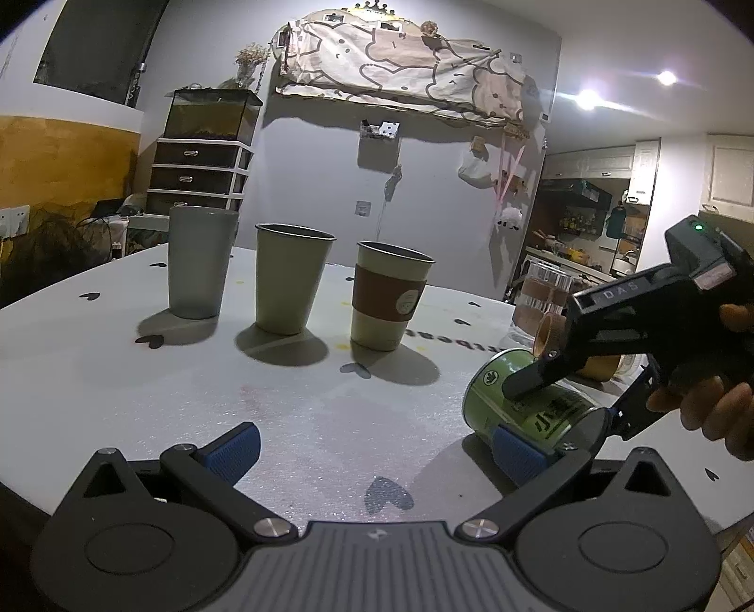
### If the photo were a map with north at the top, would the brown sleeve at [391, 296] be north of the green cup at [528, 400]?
Yes

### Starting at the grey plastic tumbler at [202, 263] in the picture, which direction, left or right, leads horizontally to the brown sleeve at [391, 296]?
Right

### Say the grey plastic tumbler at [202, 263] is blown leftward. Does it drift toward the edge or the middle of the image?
The edge

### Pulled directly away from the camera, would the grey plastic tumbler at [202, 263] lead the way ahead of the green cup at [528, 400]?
Yes

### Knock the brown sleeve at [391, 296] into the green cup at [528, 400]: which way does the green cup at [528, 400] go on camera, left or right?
Right

